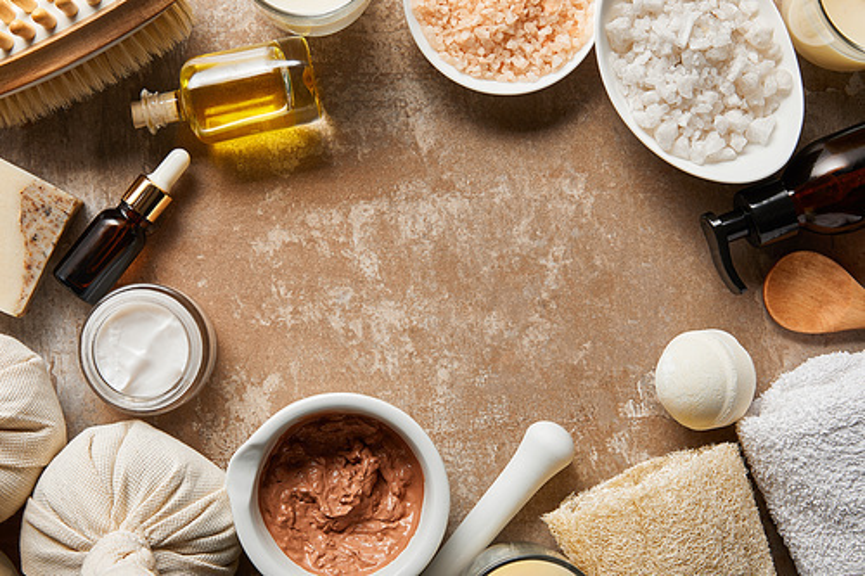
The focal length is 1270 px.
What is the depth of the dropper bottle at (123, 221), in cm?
66.1
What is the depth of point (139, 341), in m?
0.652
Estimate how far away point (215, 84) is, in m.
0.661
